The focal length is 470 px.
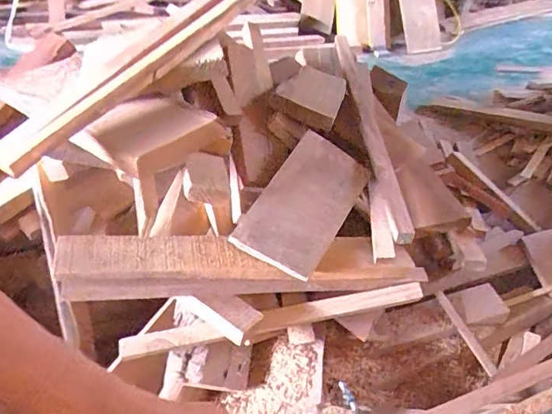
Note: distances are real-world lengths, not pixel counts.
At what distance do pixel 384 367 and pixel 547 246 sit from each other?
2.603ft

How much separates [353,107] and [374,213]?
35.9cm

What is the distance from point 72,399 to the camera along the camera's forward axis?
400 millimetres

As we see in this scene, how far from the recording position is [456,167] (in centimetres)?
172.8

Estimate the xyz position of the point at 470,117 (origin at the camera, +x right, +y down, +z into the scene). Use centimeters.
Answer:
(101.8, -46.6, 240.4)

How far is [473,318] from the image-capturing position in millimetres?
1405

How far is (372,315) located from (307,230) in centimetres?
29.3

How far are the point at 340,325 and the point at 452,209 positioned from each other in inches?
23.47

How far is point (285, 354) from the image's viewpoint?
3.857ft

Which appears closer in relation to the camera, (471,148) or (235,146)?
(235,146)

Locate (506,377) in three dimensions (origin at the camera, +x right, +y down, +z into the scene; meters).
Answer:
(0.613, 0.452, 1.215)

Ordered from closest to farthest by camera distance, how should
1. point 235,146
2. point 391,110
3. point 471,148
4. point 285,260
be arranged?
point 285,260, point 235,146, point 391,110, point 471,148

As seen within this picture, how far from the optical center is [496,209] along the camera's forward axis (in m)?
1.754

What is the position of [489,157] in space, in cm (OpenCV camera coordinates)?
(105.6, -24.6, 226.4)

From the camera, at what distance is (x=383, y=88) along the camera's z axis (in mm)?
1896

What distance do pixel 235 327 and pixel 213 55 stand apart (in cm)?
63.7

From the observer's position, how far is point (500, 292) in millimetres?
1522

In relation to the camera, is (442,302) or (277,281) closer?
(277,281)

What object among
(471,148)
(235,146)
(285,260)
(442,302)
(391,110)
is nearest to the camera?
(285,260)

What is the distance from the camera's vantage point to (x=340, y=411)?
794 mm

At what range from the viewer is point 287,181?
49.15 inches

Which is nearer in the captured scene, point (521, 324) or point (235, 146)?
point (235, 146)

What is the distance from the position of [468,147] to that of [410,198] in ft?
3.458
